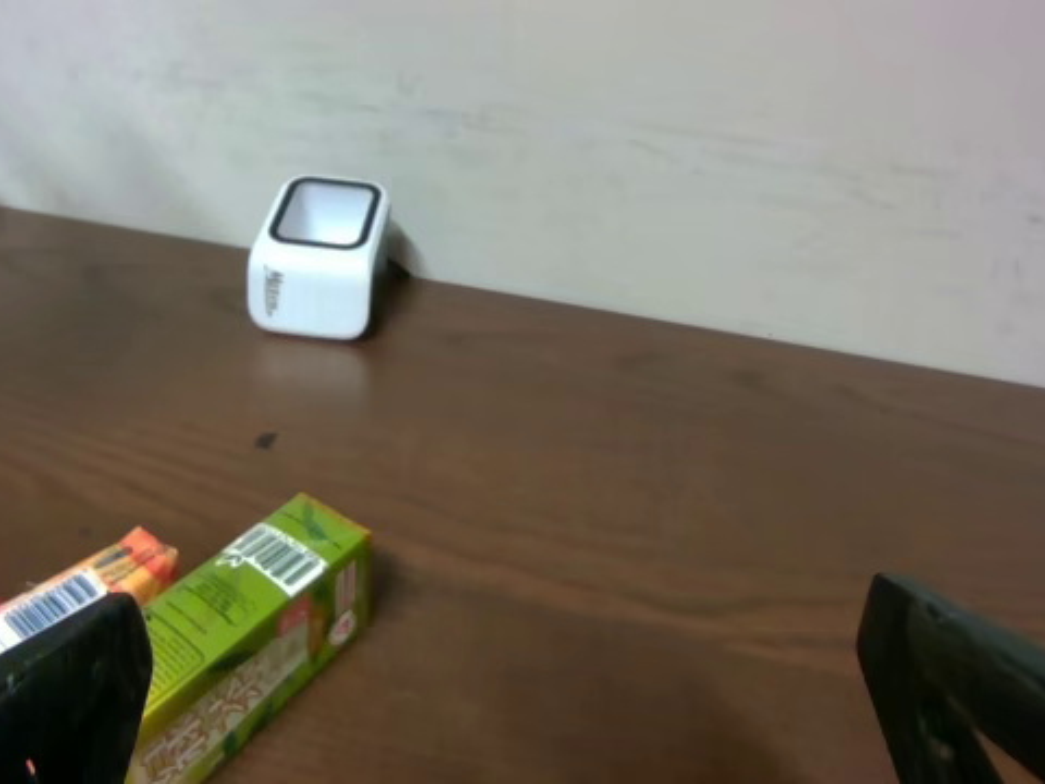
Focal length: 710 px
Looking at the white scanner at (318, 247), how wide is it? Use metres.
Something like 0.090 metres.
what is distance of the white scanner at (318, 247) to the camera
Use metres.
Its depth is about 0.484 metres.
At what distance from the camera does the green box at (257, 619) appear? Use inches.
About 8.7 inches.
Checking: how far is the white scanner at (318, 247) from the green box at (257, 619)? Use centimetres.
Somewhere around 31.6 centimetres.
